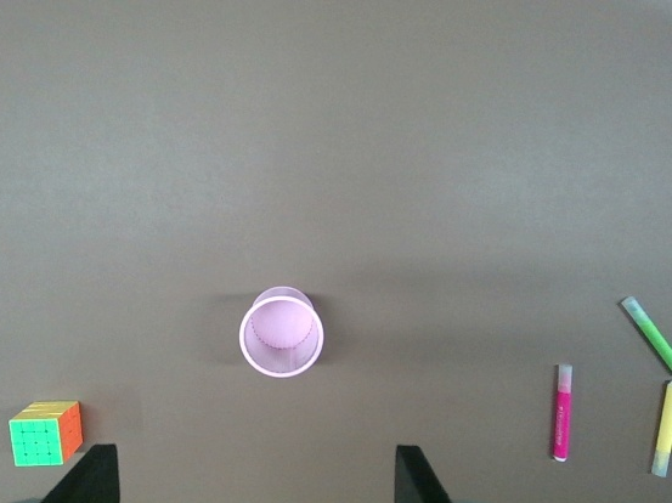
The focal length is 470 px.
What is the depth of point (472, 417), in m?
0.625
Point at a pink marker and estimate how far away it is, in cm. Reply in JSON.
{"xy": [559, 412], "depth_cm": 61.9}
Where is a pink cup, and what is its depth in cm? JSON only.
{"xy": [281, 332], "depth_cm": 59.3}
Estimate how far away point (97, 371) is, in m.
0.612
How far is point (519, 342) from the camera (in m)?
0.609
